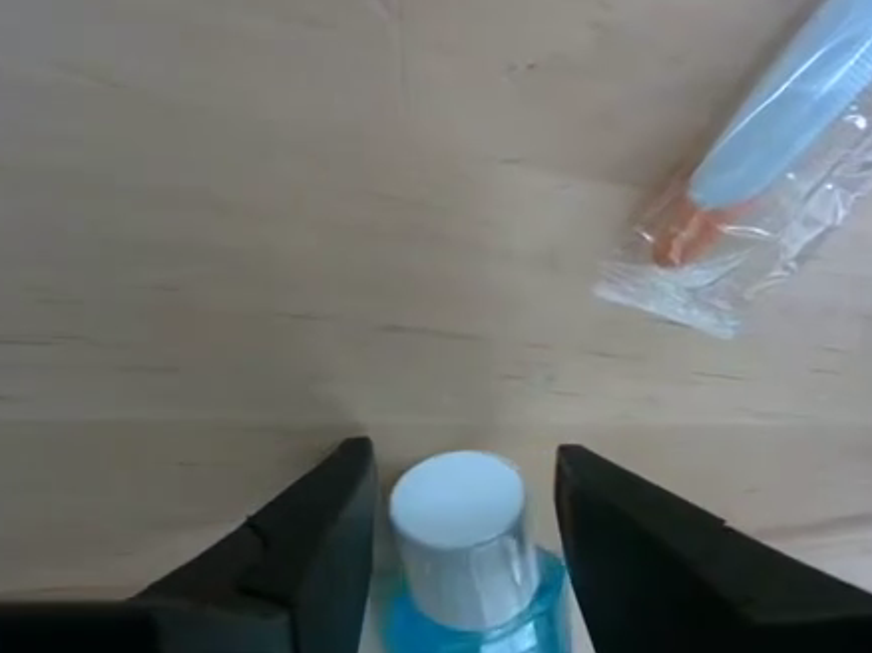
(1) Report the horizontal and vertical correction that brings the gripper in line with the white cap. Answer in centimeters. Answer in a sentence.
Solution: You'd go 0.2 centimetres left and 0.1 centimetres down.
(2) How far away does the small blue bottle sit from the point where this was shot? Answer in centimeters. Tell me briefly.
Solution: Looks like 10.3 centimetres.
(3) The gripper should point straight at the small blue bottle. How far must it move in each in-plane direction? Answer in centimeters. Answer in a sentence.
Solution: Translate 0.1 centimetres right and 1.9 centimetres down.
